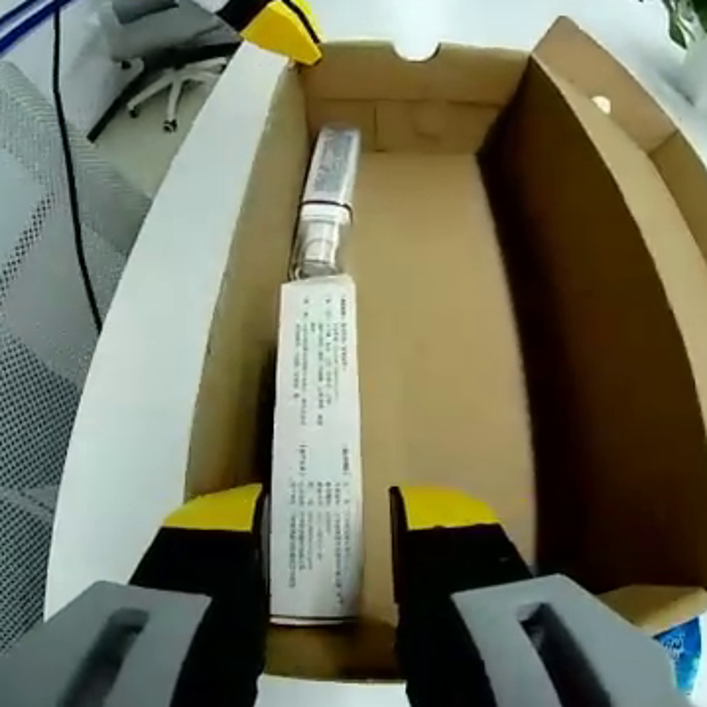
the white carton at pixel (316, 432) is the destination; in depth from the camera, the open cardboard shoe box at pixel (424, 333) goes closer
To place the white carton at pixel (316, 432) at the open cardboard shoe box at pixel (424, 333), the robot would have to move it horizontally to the right in the image.
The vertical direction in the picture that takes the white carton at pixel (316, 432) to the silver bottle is up.
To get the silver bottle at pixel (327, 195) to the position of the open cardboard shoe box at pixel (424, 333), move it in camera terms 49 mm to the right, 75 mm down and 15 mm back.
